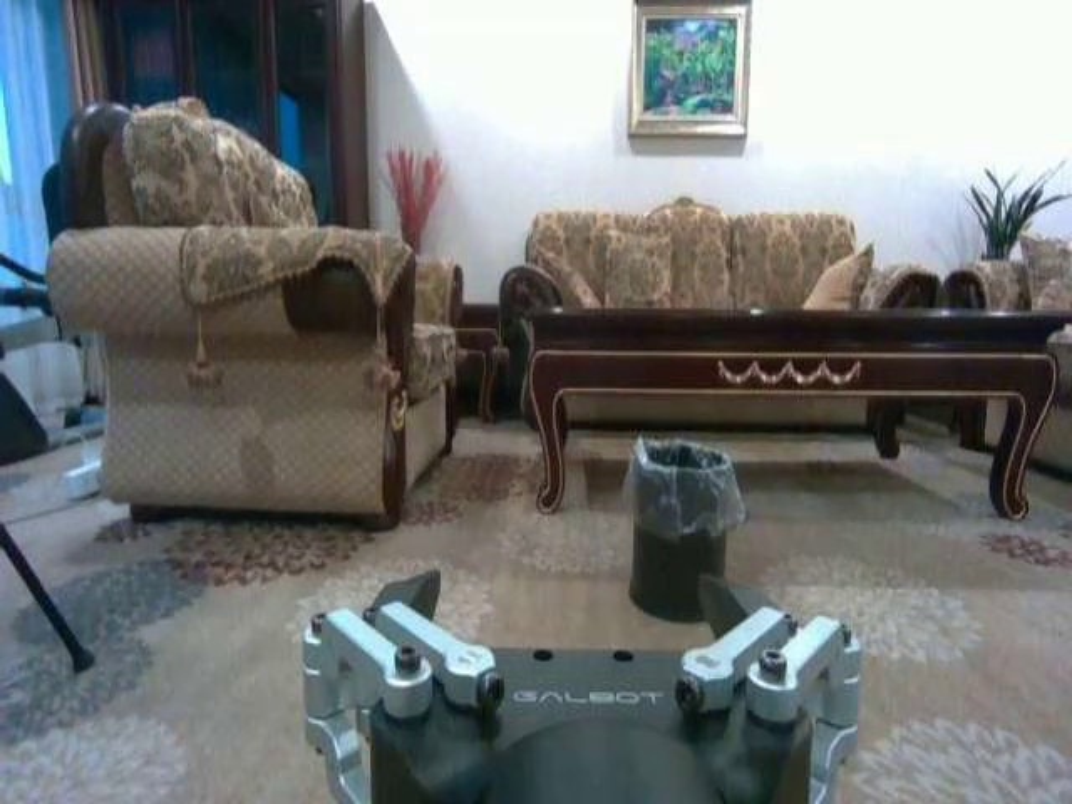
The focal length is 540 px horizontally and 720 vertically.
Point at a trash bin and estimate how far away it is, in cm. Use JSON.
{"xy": [682, 494], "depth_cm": 115.6}
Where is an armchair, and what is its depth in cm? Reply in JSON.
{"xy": [280, 381], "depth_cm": 159.9}
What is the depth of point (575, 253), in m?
3.40
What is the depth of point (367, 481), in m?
1.59
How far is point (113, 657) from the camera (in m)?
1.05
